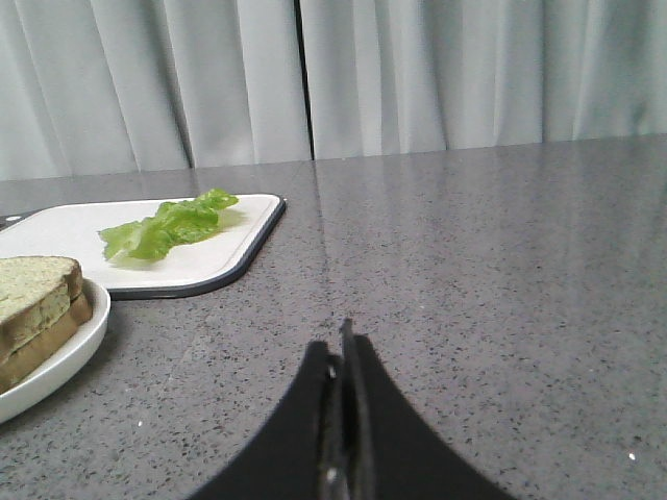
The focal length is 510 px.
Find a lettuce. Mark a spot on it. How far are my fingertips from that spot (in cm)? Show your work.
Where the fingertips would meet: at (343, 378), depth ≈ 11.7 cm
Lettuce: at (191, 221), depth ≈ 49.3 cm
Forward = object depth − fingertip depth = 49.3 − 11.7 = 37.6 cm
Right of the fingertips ≈ -13.6 cm
Down from the fingertips ≈ -4.8 cm
Distance = √(forward² + right² + down²) = √(37.6² + (-13.6)² + (-4.8)²) = 40.3 cm
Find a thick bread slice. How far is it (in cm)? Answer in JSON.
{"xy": [24, 359], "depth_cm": 30.4}
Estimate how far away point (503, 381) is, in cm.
26.4
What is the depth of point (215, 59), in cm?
75.7
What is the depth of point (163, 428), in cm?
25.7
